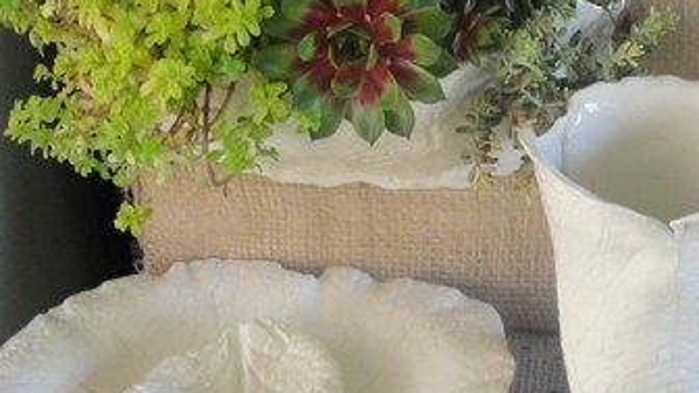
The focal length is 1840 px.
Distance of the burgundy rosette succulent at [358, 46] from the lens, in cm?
91 centimeters
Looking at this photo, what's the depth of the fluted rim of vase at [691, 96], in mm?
971 millimeters
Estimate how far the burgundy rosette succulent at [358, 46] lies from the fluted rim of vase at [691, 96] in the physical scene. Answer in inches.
7 inches
